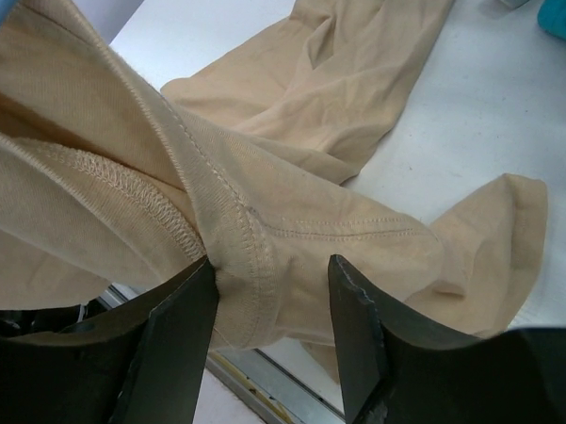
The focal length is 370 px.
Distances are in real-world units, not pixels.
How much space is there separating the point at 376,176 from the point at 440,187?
55 mm

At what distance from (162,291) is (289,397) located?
0.737 feet

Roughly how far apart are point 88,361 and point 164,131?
0.286 ft

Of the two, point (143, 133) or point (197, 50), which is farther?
point (197, 50)

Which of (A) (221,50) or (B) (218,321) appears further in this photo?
(A) (221,50)

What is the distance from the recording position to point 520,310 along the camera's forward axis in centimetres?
25.2

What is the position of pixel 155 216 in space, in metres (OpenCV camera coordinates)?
(-0.048, 0.002, 0.139)

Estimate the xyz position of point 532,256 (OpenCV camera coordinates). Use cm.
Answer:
(17.9, 3.2, 25.8)

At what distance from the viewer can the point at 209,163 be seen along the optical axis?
5.10 inches

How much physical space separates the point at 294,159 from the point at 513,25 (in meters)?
0.248

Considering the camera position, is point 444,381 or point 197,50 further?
point 197,50

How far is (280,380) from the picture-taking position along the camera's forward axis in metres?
0.294

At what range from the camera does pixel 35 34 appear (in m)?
0.122

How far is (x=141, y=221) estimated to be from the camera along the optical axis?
0.137m

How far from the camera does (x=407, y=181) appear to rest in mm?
321

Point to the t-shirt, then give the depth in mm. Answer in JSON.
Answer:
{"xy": [308, 76], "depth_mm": 388}

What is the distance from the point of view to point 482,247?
0.847 feet

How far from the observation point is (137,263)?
0.509 feet
